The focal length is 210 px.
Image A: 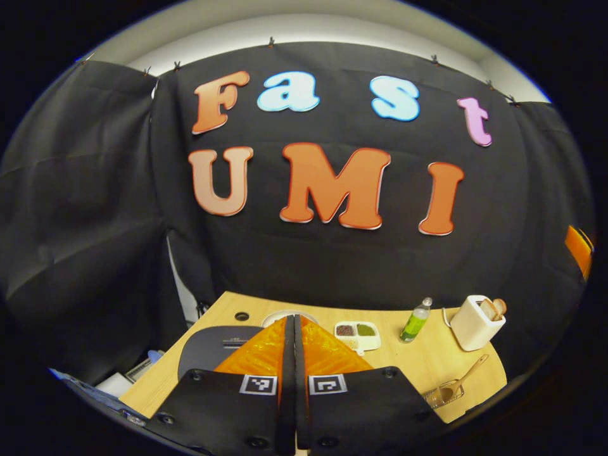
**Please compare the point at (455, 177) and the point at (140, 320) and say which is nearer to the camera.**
The point at (455, 177).

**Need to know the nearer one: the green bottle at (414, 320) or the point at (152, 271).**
The green bottle at (414, 320).

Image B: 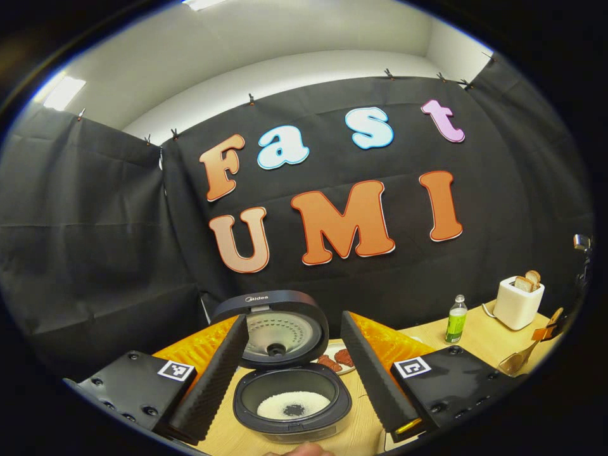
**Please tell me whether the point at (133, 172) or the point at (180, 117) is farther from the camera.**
The point at (180, 117).

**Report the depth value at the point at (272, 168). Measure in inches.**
32.9 inches.

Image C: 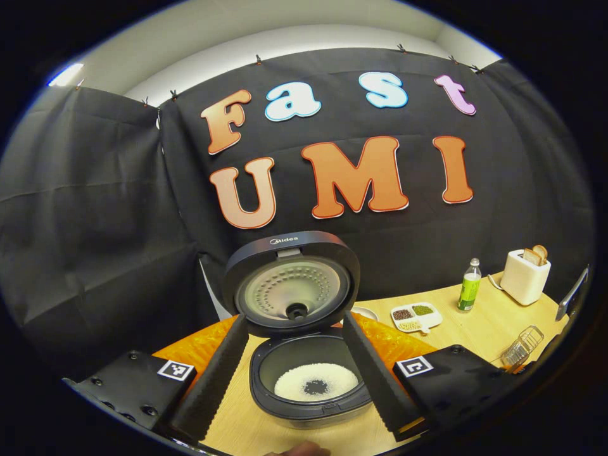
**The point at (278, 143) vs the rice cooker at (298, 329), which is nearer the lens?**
The rice cooker at (298, 329).

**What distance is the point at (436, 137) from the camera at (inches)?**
21.9 inches.

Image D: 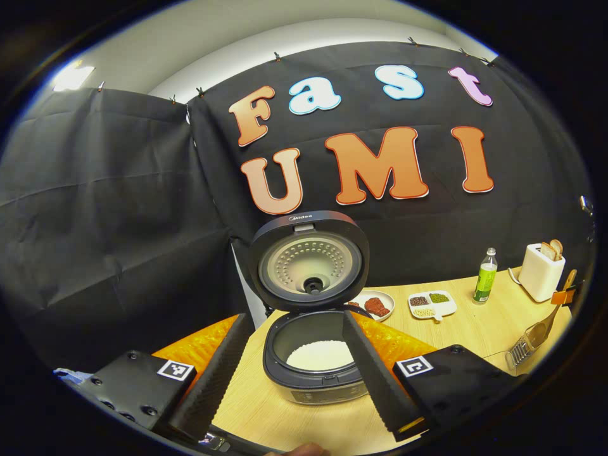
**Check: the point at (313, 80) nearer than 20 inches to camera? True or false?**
False.

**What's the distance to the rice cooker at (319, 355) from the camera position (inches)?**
15.3 inches.

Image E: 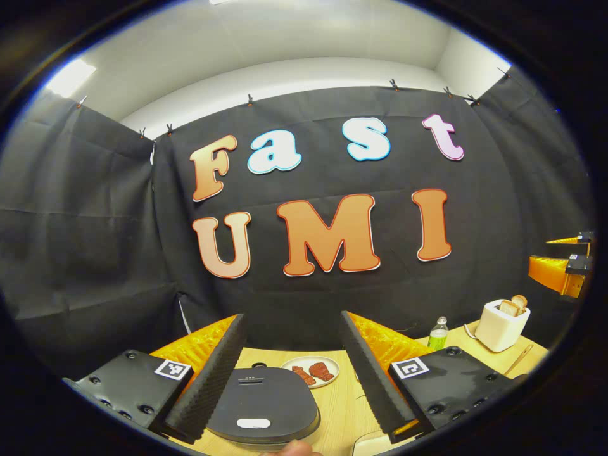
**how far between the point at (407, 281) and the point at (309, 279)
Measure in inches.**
14.3 inches.

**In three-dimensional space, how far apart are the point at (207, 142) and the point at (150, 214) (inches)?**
21.6 inches.

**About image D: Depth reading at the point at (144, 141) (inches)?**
25.9 inches.

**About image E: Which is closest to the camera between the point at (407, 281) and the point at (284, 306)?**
The point at (407, 281).

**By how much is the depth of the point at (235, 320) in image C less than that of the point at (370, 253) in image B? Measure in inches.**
22.2 inches.

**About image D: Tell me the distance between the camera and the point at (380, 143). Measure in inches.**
25.5 inches.

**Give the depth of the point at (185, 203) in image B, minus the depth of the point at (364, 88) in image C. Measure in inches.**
14.4 inches.

